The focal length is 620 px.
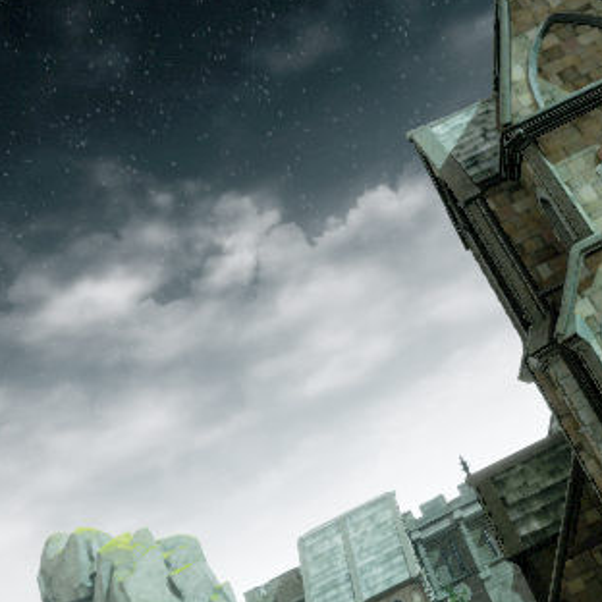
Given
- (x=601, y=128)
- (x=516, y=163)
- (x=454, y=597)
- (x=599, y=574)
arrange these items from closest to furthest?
(x=601, y=128) → (x=516, y=163) → (x=599, y=574) → (x=454, y=597)

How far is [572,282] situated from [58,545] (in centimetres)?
6904

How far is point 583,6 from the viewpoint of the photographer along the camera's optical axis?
676 inches

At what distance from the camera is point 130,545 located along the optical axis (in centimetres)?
5563

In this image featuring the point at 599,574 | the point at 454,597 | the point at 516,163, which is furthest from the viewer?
the point at 454,597

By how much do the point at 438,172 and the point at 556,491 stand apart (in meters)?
13.7

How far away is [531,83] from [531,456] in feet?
51.8

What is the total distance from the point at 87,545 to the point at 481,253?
49.9 metres

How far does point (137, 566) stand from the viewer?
176ft

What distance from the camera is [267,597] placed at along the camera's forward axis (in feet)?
178

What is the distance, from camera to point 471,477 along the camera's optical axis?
2621 cm

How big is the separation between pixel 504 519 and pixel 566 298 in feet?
42.2

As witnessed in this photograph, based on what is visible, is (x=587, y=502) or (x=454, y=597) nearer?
(x=587, y=502)

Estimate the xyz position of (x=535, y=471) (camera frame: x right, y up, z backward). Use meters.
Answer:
(9.75, -6.87, -25.39)

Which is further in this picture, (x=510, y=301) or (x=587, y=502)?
(x=587, y=502)

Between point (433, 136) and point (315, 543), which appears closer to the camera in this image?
point (433, 136)

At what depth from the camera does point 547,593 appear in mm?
23551

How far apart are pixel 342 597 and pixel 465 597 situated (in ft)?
32.0

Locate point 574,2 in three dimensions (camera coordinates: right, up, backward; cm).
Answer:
(852, 930, -1729)

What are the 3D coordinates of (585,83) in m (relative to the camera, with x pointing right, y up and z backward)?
(8.52, 6.49, -16.83)

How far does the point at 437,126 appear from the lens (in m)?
22.3

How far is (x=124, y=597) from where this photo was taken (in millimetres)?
52376

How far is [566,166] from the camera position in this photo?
1640cm
